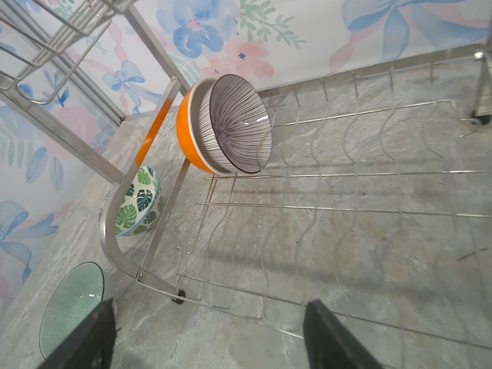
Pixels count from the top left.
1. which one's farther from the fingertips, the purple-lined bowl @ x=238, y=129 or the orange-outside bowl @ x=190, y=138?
the purple-lined bowl
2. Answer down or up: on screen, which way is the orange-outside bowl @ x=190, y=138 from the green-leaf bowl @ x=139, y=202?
up
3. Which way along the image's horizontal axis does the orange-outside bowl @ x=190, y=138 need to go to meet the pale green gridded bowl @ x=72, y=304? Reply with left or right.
left
